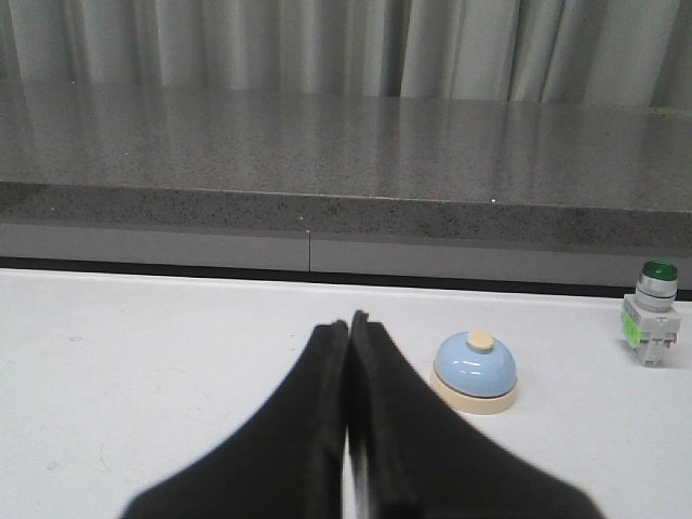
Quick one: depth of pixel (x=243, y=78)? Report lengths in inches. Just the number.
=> 42.6
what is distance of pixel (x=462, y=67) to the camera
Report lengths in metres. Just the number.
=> 1.065
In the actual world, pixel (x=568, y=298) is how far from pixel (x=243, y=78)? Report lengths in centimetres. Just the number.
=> 79.6
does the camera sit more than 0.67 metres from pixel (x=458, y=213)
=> No
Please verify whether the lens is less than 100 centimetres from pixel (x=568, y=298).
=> Yes
